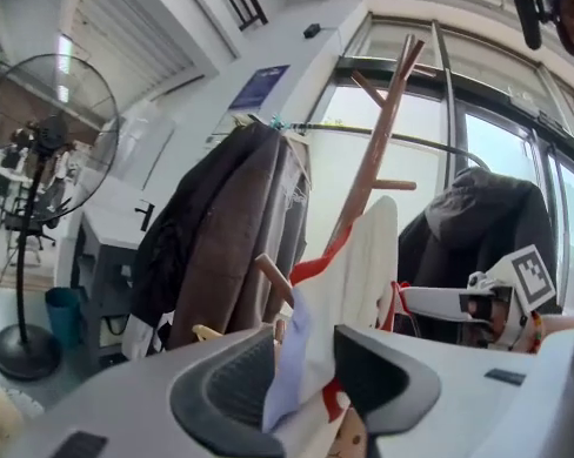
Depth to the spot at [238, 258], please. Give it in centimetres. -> 43.1
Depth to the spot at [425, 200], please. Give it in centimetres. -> 84.5
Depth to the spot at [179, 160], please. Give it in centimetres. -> 115.8
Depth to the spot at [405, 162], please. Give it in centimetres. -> 94.1
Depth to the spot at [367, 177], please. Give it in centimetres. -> 25.5
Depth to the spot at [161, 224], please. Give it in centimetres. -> 43.1
